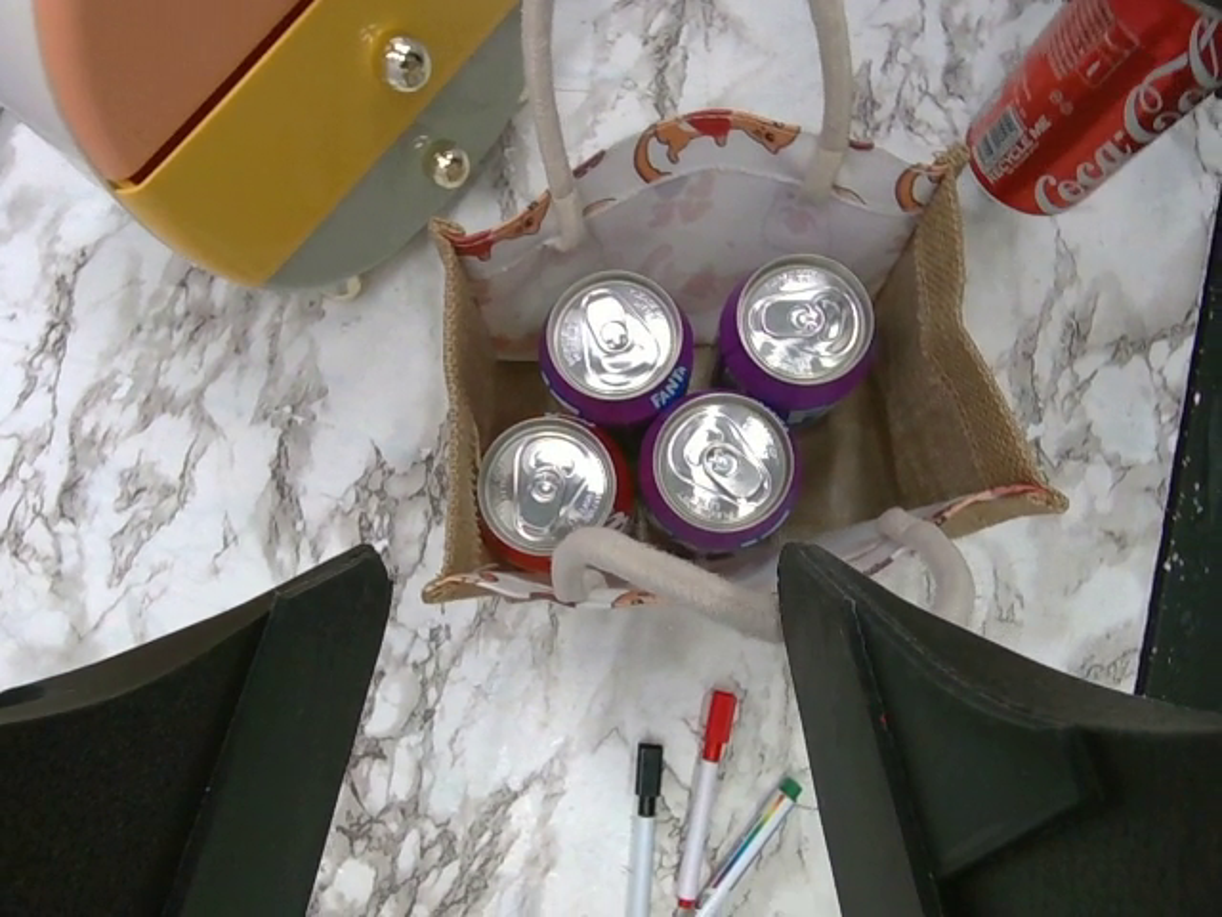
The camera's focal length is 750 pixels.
Give me the depth of the canvas bag. ~31.9 cm.
How wide is the purple beverage can at (795, 333), so I know how far to open the claw? ~6.2 cm.
Now find how far the red can at (1114, 71) is from the canvas bag at (718, 191). ~15.1 cm.
